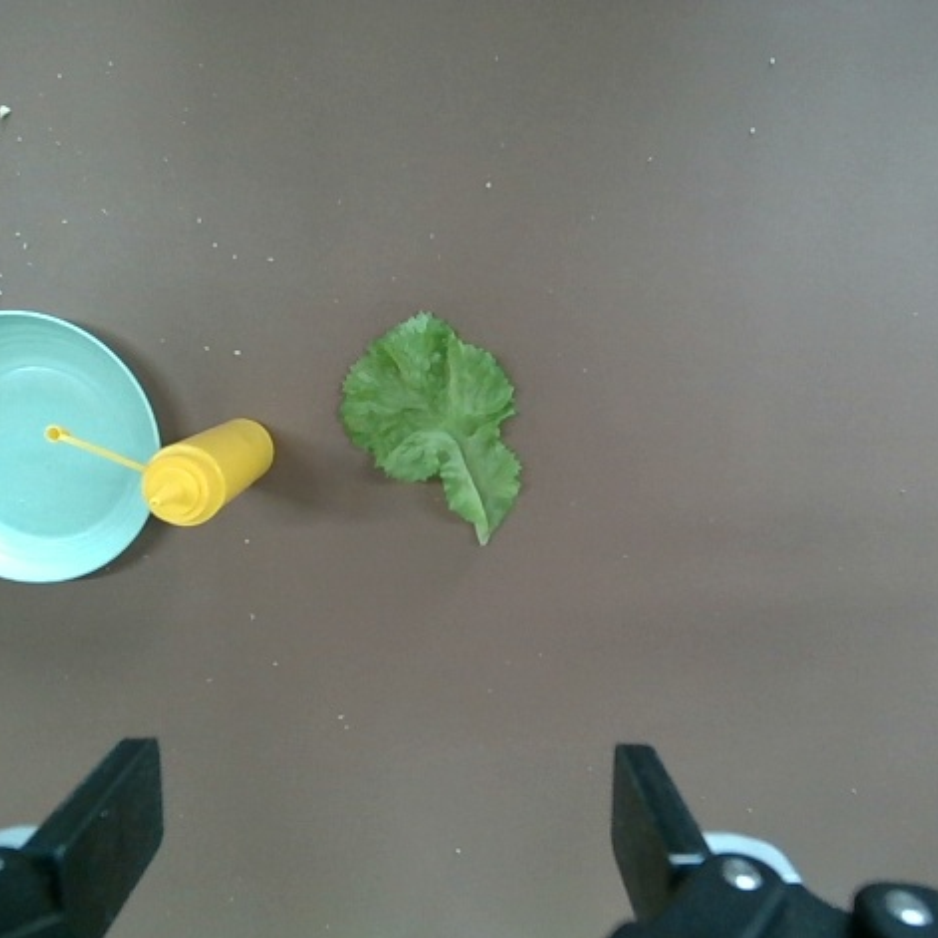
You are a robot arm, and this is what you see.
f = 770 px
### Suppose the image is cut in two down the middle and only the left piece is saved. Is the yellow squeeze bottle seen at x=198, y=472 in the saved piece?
yes

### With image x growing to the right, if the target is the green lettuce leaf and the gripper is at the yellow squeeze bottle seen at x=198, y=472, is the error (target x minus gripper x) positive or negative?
positive

